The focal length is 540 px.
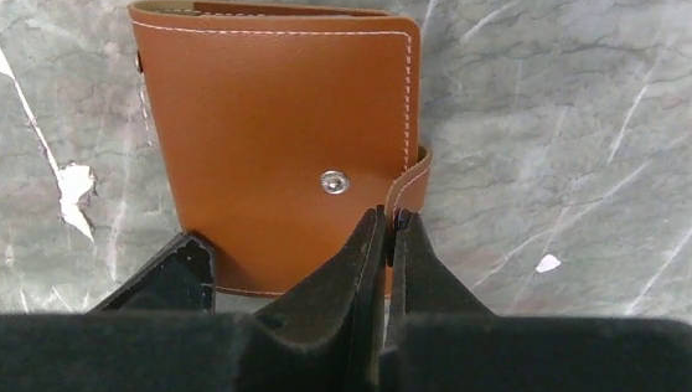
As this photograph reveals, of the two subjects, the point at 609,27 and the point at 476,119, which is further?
the point at 476,119

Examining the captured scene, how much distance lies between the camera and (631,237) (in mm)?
200

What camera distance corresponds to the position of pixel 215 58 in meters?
0.150

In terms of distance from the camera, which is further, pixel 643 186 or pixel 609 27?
pixel 643 186

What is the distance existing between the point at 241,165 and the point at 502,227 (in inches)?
3.87

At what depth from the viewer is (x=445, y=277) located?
9.5 centimetres

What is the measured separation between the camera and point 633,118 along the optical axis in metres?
0.170

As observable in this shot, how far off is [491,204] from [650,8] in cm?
8.4

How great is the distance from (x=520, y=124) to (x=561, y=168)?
25 mm

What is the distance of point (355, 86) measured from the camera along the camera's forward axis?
15.1cm

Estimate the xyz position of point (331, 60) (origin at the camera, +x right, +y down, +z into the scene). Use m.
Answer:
(-0.004, -0.037, 0.147)

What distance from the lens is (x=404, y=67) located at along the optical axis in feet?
0.480

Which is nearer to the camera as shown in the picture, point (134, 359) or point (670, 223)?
point (134, 359)

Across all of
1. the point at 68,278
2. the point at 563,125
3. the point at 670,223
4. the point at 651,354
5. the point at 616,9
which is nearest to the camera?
the point at 651,354

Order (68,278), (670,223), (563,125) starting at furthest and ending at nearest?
1. (68,278)
2. (670,223)
3. (563,125)

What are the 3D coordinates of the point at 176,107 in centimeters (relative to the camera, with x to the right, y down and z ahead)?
(-4.8, -2.6, 16.1)

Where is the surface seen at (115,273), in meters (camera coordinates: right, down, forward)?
(-0.088, 0.029, 0.222)

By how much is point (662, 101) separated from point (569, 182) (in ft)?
0.138

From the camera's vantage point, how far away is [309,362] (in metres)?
0.045

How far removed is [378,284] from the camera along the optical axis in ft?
0.324

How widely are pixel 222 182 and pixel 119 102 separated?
4.1 centimetres

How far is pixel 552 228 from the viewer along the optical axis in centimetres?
19.9

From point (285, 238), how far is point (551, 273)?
0.108m
